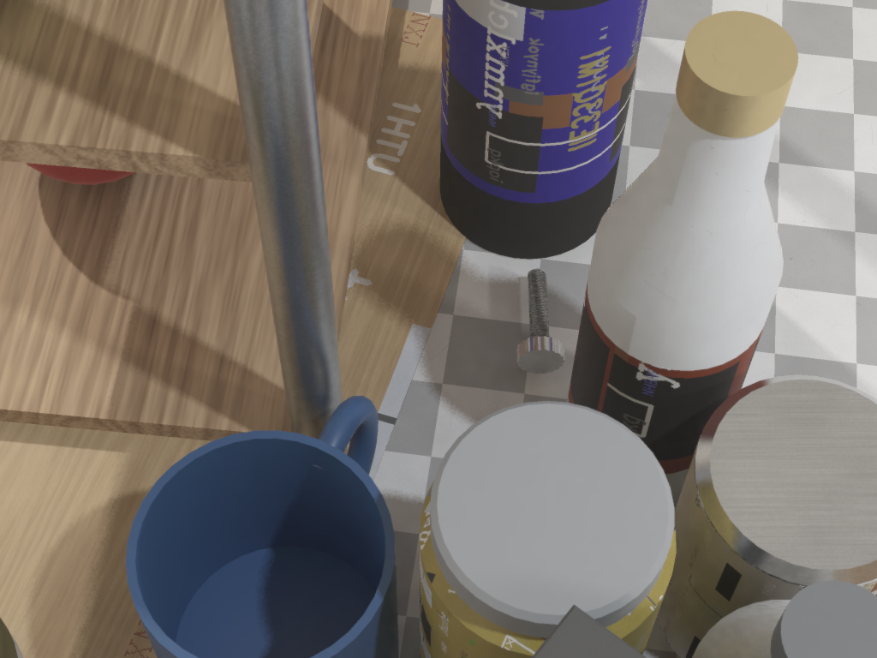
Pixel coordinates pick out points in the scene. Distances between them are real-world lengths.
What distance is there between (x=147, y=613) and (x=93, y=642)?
0.333 feet

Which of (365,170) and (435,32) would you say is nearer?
(365,170)

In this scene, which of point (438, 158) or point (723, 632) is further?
point (438, 158)

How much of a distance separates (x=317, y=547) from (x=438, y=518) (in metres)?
0.145

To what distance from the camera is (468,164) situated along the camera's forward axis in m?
0.604

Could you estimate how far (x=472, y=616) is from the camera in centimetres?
43.2

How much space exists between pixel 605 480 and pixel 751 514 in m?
0.055

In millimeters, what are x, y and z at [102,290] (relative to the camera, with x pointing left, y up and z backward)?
(138, 16, -619)

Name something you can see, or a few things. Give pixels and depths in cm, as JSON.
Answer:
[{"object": "mug", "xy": [270, 547], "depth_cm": 56.6}, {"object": "jar", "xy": [542, 533], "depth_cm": 42.7}]

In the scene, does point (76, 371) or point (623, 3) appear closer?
point (623, 3)

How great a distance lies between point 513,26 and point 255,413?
0.597 feet

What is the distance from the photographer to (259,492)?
525 millimetres

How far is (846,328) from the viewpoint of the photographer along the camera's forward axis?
62.5 centimetres

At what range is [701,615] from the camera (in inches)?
19.95

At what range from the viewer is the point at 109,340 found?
0.606m

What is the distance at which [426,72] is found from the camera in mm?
696

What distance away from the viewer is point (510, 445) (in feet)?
1.450

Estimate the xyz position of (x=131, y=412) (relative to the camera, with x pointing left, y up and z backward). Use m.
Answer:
(0.120, -0.033, -0.589)
